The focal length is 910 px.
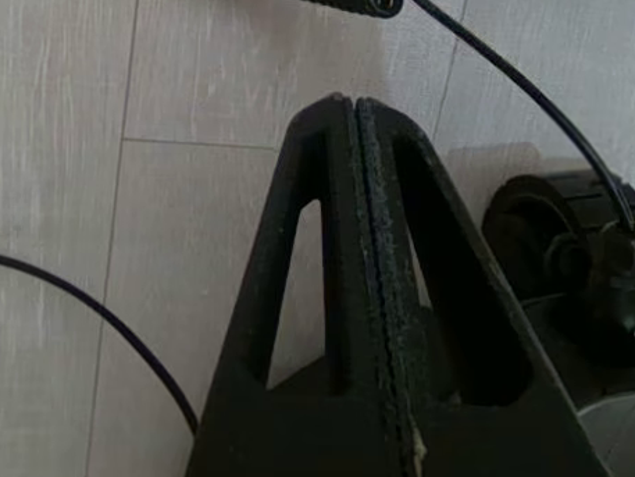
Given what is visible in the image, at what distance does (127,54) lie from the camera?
1.681 ft

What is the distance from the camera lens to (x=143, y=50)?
0.515m

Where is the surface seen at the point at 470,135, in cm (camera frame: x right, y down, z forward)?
(10.1, -7.0, 60.7)

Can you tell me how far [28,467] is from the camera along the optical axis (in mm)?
622

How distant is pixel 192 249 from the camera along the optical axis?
0.585 meters

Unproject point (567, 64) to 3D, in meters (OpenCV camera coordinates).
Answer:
(0.166, -0.117, 0.605)

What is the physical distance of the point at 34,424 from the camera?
23.96 inches

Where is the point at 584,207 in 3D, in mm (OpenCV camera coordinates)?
(159, -19, 551)

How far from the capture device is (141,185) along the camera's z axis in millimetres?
553

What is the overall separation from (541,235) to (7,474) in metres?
0.390

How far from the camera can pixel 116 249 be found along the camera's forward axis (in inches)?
22.37

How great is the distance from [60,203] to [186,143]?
0.085m

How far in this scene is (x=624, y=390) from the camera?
38.5cm

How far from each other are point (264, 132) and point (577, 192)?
0.198m

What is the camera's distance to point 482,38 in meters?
0.577

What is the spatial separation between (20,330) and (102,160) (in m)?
0.126

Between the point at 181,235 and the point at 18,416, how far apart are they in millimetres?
166
